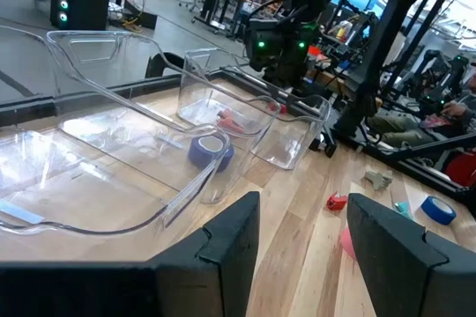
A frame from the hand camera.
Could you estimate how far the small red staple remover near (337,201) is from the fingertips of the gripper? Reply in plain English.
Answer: Distance from the claw tips to the small red staple remover near (337,201) is estimated at 35.2 centimetres.
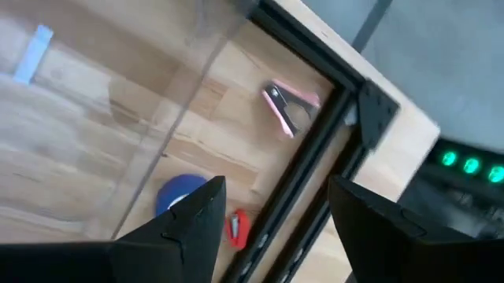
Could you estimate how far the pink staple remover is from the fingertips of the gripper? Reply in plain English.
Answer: Distance from the claw tips to the pink staple remover is estimated at 15.0 centimetres.
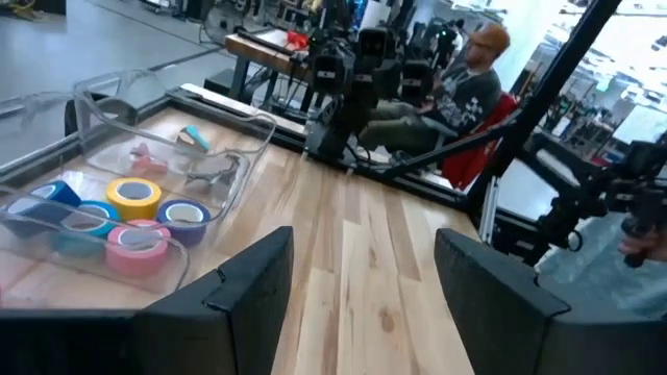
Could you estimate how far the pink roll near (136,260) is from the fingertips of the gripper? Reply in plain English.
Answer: Distance from the claw tips to the pink roll near (136,260) is estimated at 32.7 centimetres.
